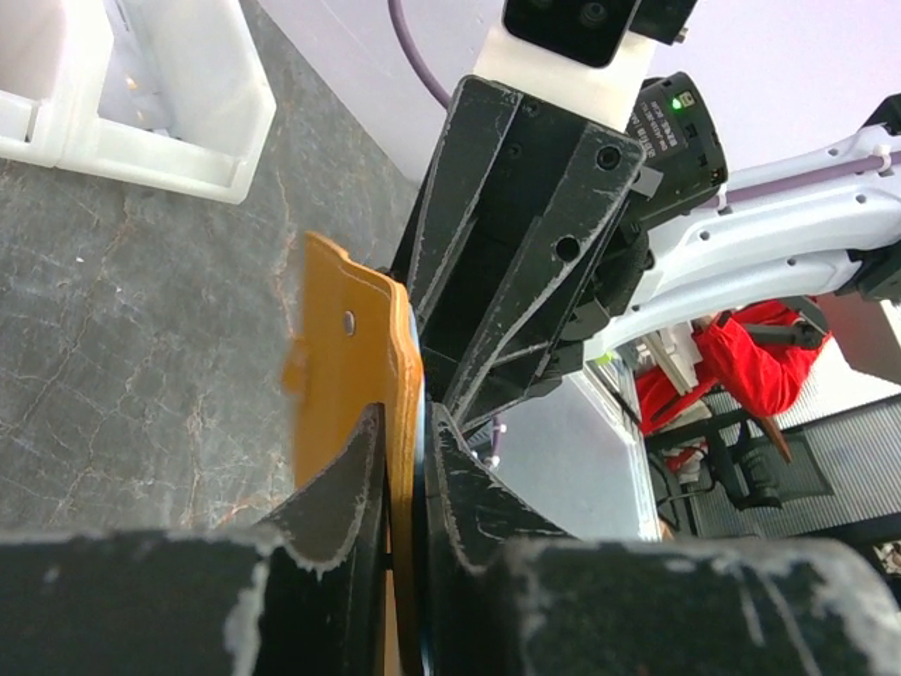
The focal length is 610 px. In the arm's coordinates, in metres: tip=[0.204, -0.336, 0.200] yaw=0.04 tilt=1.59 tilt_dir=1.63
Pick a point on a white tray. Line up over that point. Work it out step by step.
White tray: pixel (161, 113)
Going straight down, the gripper lands at: (58, 592)
Gap right in the image: about -0.050 m, after correcting for the viewing angle (in raw pixels, the point is right of the landing spot)
Gap up in the image: about 0.297 m
Image right, in the arm's axes = (cos(yaw), sin(yaw)) = (cos(0.04), sin(0.04)) = (0.999, 0.040)
Image up, in the arm's axes = (-sin(yaw), cos(yaw)) = (-0.040, 0.999)
Move = gap right * image right + gap up * image up = -0.050 * (0.999, 0.040) + 0.297 * (-0.040, 0.999) = (-0.062, 0.295) m
Goal = tip + move = (0.204, -0.336) + (-0.062, 0.295) = (0.142, -0.041) m
Distance to move = sqrt((-0.062)^2 + 0.295^2) = 0.301 m
Lined up before moving (within 0.02 m)? 0.301 >= 0.02, so no
